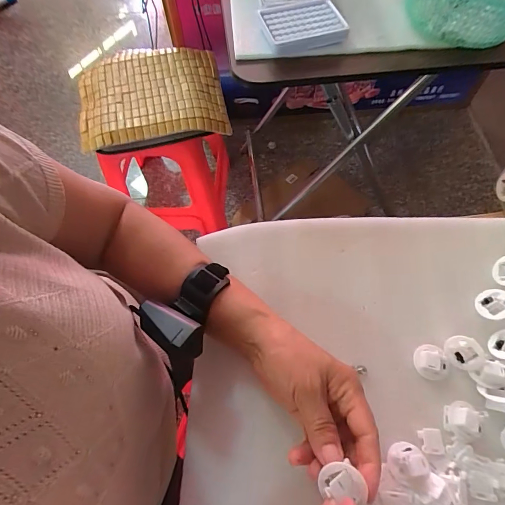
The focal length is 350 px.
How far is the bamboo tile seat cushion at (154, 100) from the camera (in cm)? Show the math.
Opposite edges: (79, 113), (222, 93)
Physical size ≈ 37.6 cm
Apparent size = √((222 − 79)² + (113 − 93)²) = 144 px
Distance = focal length × physical size / apparent size = 350 × 37.6 / 144 = 91.4 cm
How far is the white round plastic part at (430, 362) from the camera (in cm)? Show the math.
Opposite edges: (430, 344), (430, 380)
Physical size ≈ 3.5 cm
Apparent size = 380 − 344 = 36 px
Distance = focal length × physical size / apparent size = 350 × 3.5 / 36 = 34.0 cm
